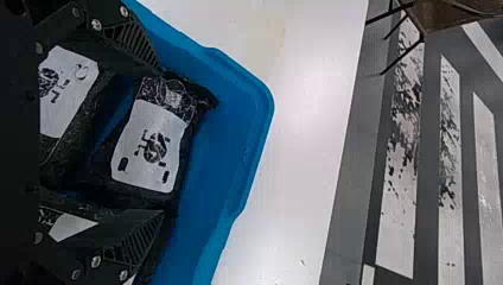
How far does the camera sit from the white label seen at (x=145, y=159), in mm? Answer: 203 millimeters.
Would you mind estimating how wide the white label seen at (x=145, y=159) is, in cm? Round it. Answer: 5 centimeters.
